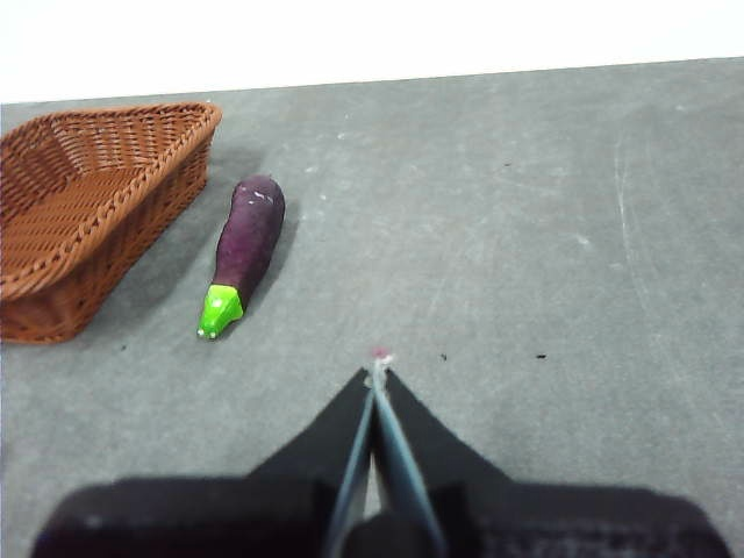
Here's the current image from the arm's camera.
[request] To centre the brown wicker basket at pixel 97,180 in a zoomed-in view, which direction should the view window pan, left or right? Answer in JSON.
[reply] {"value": "left"}
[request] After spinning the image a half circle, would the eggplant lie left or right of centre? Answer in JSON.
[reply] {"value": "right"}
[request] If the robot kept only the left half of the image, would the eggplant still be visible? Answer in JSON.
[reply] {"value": "yes"}
